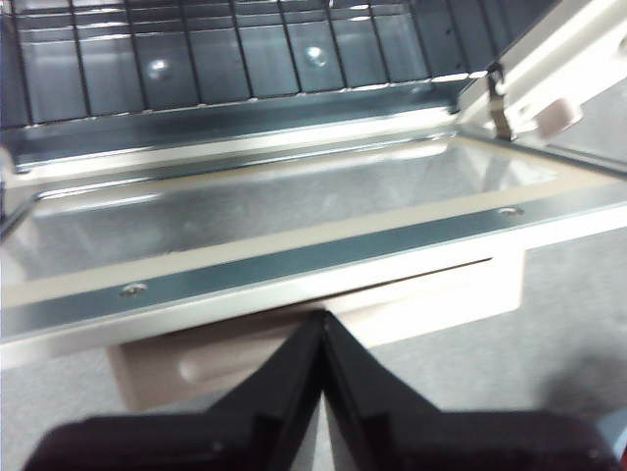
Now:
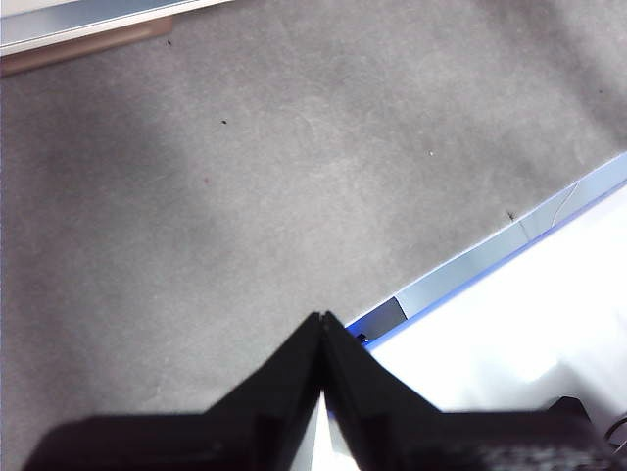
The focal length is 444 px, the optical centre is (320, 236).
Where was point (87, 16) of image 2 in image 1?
hidden
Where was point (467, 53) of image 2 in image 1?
out of view
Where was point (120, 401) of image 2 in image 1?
out of view
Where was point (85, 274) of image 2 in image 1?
out of view
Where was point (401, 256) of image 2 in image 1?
out of view
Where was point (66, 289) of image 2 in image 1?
out of view
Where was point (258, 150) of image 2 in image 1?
out of view
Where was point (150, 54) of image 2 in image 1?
hidden
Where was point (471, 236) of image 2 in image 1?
out of view
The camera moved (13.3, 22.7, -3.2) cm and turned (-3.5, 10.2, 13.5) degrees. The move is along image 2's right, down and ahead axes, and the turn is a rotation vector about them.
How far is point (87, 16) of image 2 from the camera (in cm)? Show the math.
Same point in image 1: hidden, so can't triangulate
Depth ~ 32.9 cm
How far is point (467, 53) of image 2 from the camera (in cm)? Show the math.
Same point in image 1: out of view, so can't triangulate
Depth ~ 44.2 cm
